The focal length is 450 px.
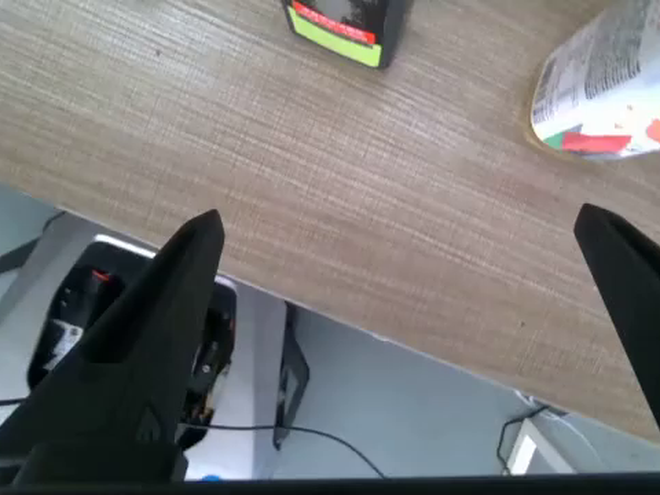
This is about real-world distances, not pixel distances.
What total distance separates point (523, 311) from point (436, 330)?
55mm

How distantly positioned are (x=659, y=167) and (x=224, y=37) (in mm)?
272

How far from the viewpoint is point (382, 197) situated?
0.864 feet

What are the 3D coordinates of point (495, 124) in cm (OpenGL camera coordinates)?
(10.0, 7.4, -25.9)

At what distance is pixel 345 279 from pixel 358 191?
5.3 cm

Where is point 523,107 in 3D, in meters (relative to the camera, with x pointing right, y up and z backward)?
(0.116, 0.084, -0.258)

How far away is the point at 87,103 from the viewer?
0.875 feet

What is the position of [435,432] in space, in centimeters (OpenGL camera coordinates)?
(26.7, -46.4, -110.4)

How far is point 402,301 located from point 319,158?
9.8 centimetres

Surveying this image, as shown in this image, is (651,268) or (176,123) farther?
(176,123)

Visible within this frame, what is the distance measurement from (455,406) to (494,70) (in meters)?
1.006

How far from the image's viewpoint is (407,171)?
26.2 cm

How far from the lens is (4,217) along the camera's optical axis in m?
1.030

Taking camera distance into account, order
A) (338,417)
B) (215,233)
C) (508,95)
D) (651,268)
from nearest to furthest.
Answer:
(651,268) → (215,233) → (508,95) → (338,417)

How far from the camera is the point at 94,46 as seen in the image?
0.870ft

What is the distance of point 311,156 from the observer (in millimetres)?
264

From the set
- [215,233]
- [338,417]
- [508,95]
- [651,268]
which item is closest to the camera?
[651,268]

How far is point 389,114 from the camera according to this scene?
261mm

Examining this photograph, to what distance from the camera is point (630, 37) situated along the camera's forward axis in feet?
0.532

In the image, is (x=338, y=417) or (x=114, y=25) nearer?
(x=114, y=25)

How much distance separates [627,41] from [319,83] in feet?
0.514

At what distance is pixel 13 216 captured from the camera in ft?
3.376
